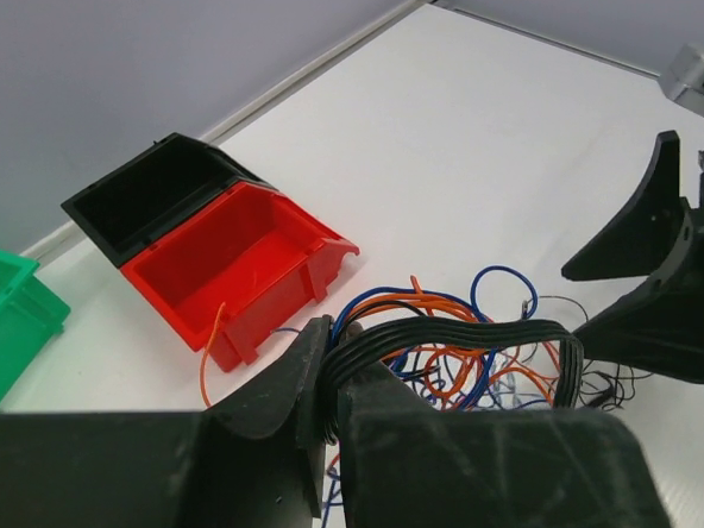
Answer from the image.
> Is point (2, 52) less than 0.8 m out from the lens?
yes
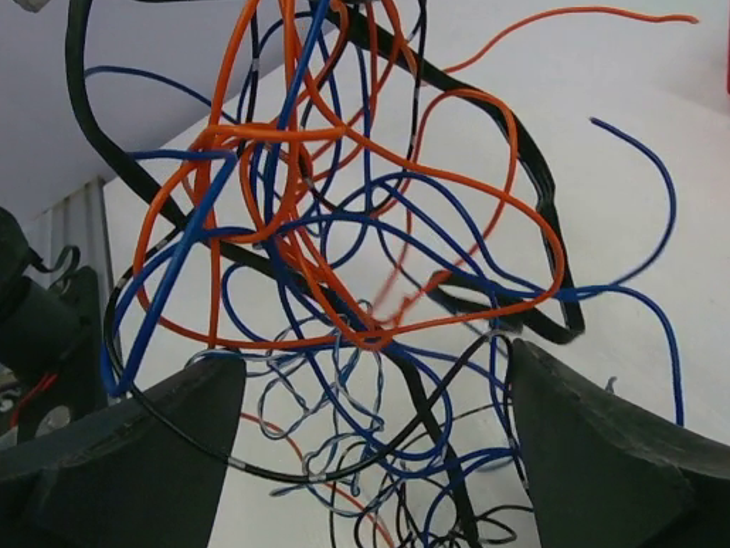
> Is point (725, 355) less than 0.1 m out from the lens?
no
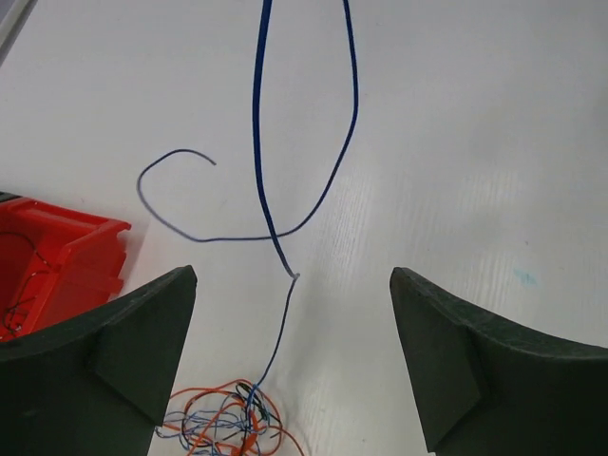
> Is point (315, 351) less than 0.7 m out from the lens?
yes
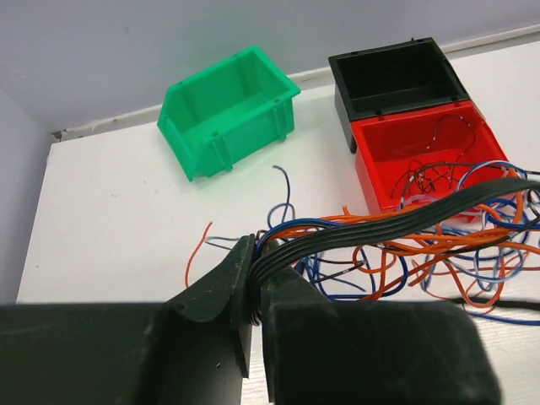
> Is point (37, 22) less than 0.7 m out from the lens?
yes
